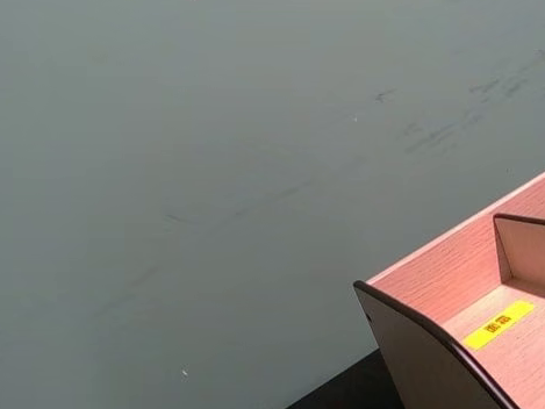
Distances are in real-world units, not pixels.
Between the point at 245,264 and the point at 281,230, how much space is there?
0.042 m

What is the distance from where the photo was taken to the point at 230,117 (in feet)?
1.220

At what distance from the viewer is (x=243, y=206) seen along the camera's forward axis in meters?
0.388

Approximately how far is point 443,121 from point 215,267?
24.7 cm

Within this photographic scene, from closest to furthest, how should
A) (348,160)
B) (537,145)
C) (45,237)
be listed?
1. (45,237)
2. (348,160)
3. (537,145)

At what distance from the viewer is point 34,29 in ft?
1.083

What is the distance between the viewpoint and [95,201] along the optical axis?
14.19 inches

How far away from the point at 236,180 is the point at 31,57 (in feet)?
0.560

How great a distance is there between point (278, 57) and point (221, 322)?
228 mm

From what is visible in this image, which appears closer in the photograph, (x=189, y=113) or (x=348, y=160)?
(x=189, y=113)

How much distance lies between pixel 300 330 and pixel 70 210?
0.714ft

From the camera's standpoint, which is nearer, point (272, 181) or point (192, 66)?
point (192, 66)

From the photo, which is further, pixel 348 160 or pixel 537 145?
pixel 537 145

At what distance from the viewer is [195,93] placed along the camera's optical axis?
1.189ft

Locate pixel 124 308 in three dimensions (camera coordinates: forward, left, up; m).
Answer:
(0.380, 0.118, -0.083)

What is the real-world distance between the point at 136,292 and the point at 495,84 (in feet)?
1.238

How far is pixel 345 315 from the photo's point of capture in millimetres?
427

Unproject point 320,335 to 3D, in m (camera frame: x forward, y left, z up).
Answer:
(0.425, -0.044, -0.121)

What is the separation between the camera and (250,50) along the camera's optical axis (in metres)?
0.366

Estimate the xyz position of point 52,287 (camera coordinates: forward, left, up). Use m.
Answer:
(0.365, 0.167, -0.063)

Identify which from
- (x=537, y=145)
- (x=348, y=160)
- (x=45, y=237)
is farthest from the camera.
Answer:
(x=537, y=145)

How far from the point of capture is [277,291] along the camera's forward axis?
1.338 ft

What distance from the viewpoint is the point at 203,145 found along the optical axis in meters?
0.371
